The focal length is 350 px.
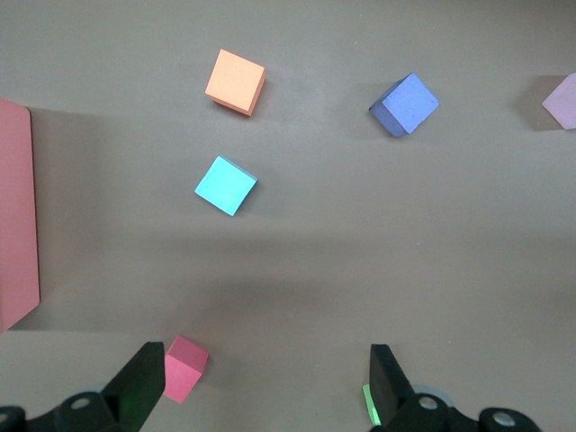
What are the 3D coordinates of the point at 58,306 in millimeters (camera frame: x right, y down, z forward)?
(-366, 137, 545)

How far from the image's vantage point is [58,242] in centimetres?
52.9

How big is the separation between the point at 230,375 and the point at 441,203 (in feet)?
1.47

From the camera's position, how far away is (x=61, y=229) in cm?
52.6

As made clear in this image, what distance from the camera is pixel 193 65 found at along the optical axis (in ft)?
1.65

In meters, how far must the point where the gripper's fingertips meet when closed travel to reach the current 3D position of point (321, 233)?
0.40

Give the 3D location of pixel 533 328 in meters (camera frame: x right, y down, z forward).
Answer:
(0.423, 0.191, 0.604)

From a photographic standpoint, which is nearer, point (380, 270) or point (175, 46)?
point (175, 46)

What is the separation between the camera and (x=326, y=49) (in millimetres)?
510

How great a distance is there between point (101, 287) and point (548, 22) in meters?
0.80

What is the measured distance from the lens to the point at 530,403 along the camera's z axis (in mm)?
628

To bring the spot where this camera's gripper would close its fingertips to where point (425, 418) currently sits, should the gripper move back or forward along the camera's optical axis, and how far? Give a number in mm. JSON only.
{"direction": "back", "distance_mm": 67}

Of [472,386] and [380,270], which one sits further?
[472,386]

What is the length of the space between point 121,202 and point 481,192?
22.19 inches

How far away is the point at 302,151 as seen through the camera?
0.53 m

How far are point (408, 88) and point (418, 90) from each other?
0.050ft

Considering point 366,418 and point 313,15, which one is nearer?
point 313,15

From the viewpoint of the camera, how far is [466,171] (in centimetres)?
55.2

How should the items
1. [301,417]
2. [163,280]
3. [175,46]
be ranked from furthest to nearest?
[301,417] → [163,280] → [175,46]

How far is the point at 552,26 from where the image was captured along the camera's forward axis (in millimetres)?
526

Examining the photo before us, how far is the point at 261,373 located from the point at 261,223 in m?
0.26

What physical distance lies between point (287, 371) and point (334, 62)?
49.9cm

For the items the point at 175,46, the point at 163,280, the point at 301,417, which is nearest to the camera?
the point at 175,46

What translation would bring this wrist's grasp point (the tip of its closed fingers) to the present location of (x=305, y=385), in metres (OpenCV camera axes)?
(0.035, 0.221, 0.430)

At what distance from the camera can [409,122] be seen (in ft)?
1.54

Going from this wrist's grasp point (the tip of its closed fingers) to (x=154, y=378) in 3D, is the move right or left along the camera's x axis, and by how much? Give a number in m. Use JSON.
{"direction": "left", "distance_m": 0.045}

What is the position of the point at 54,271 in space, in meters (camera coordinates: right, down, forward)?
(-0.367, 0.080, 0.536)
